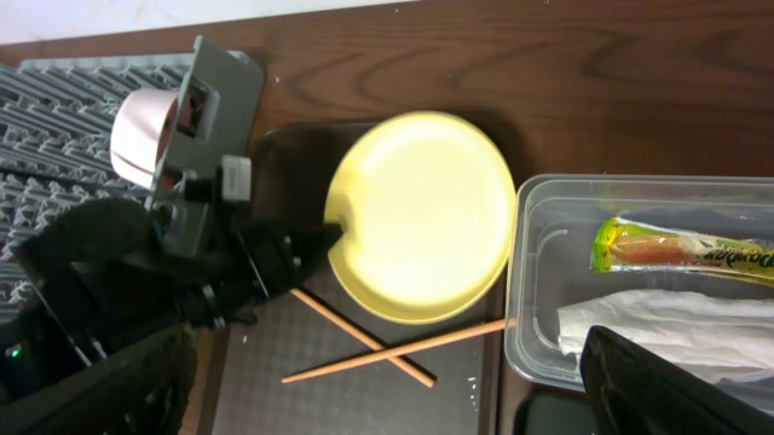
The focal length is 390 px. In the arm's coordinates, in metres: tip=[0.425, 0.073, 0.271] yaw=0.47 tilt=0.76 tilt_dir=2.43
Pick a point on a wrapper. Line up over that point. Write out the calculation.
Wrapper: at (683, 247)
Where the gripper would land: (489, 333)
Error right in the image ≈ 0.146 m
Error up in the image ≈ 0.063 m
Image right, in the arm's axes = (cos(yaw), sin(yaw)) = (cos(0.47), sin(0.47)) = (0.892, 0.453)
Image up, in the arm's axes = (-sin(yaw), cos(yaw)) = (-0.453, 0.892)
Move = error right × image right + error up × image up = 0.146 × (0.892, 0.453) + 0.063 × (-0.453, 0.892) = (0.102, 0.122) m
Target = tip + move = (0.425, 0.073) + (0.102, 0.122) = (0.527, 0.195) m
Distance to move = √(0.102² + 0.122²) = 0.159 m
Lined up before the move (within 0.02 m)? 0.159 ≥ 0.02, so no
